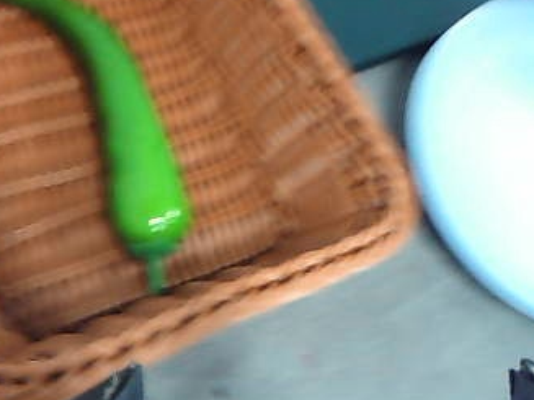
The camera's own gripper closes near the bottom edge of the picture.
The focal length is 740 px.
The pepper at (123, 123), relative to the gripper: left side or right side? Left
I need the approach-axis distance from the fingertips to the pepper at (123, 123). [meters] 0.192 meters
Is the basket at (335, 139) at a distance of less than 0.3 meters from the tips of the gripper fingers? Yes
